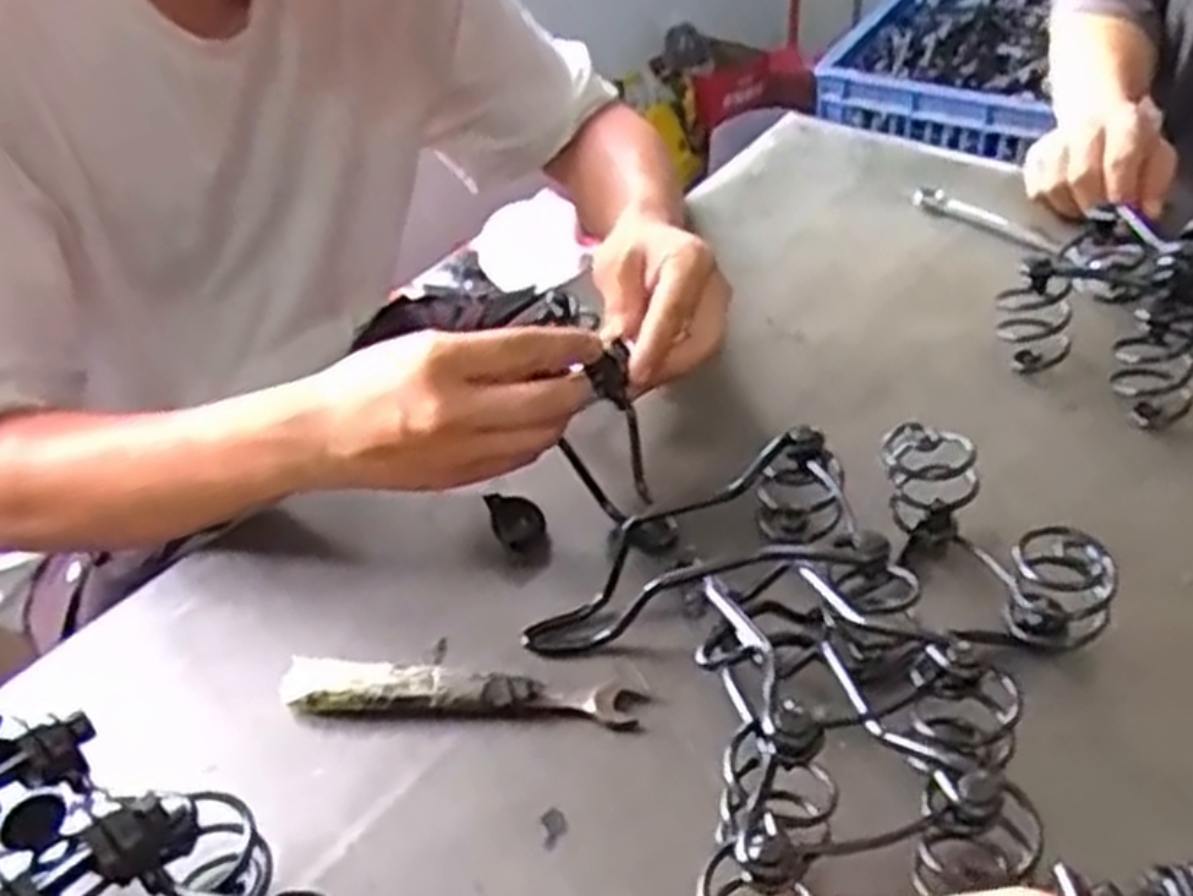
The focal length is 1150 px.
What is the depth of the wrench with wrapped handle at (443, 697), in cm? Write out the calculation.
Opposite edges: (280, 685), (649, 701)
True size ≈ 17.0 cm
Size in the image = √((649 - 280)² + (701 - 685)²) = 369 px
Depth = focal length · true size / size in the image = 1150 · 17.0 / 369 = 53.0 cm
